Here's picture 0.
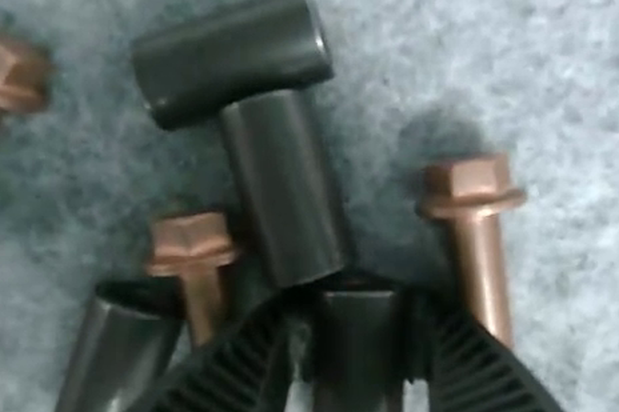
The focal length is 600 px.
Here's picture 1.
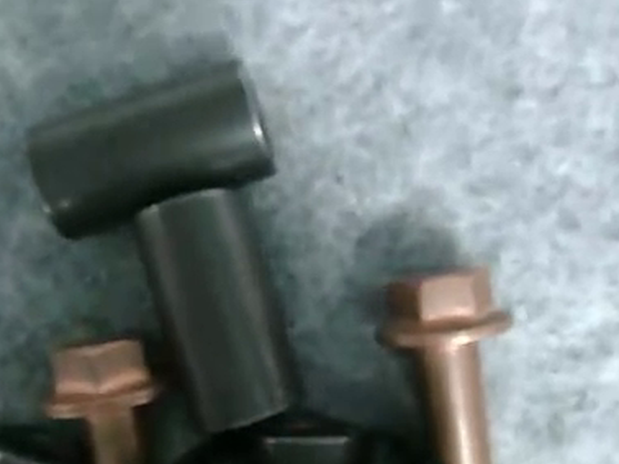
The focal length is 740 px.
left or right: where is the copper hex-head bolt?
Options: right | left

right

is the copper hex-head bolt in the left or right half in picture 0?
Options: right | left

right

